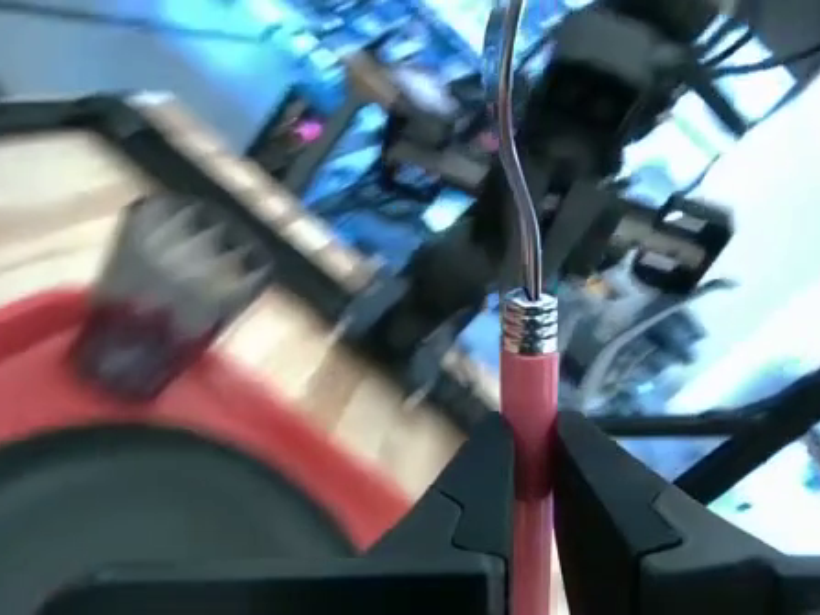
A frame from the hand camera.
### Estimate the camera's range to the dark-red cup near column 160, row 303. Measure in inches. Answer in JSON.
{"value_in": 13.8}

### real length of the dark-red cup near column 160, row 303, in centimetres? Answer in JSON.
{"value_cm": 13.1}

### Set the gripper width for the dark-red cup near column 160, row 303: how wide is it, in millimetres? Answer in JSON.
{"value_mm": 78}

